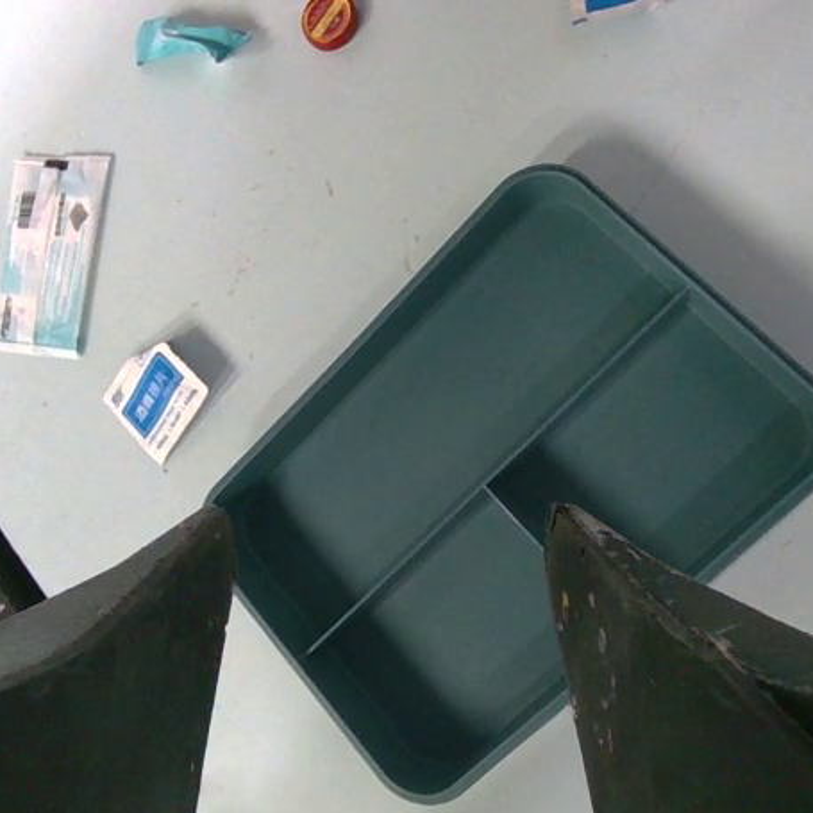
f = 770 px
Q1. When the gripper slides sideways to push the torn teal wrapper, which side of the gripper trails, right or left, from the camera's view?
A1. right

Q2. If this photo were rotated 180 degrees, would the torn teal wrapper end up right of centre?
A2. yes

